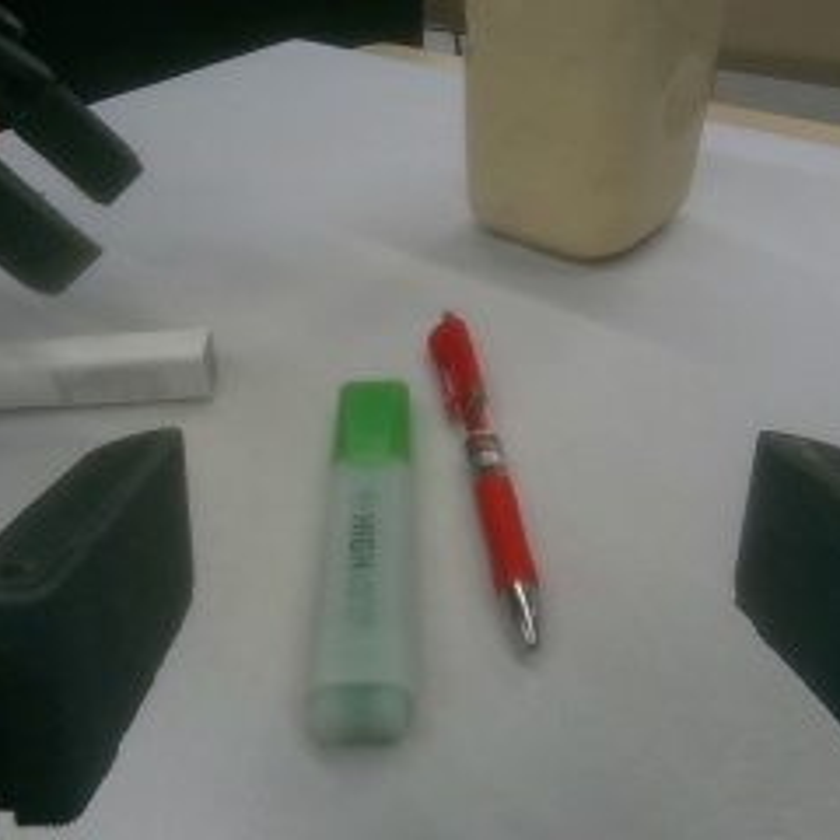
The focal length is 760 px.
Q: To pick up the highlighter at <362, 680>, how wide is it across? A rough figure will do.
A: 1in.
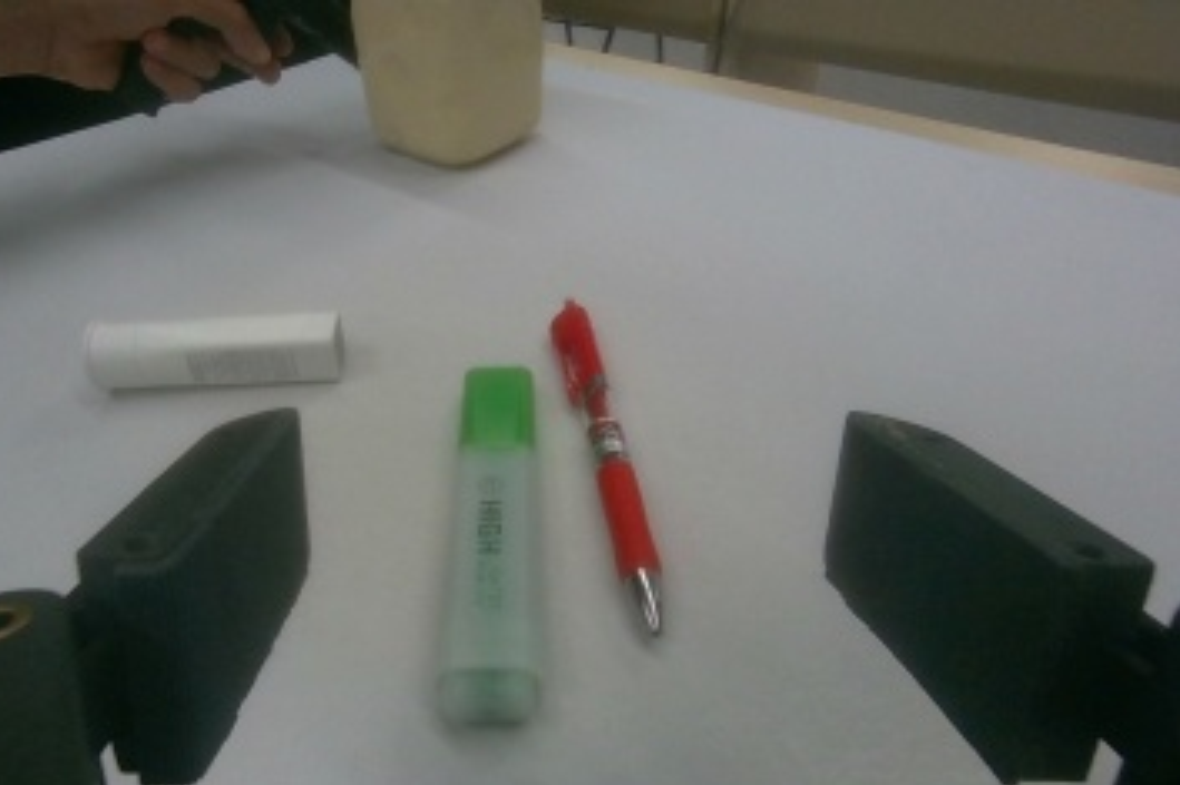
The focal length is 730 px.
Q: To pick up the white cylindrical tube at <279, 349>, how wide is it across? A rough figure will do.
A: 1in.
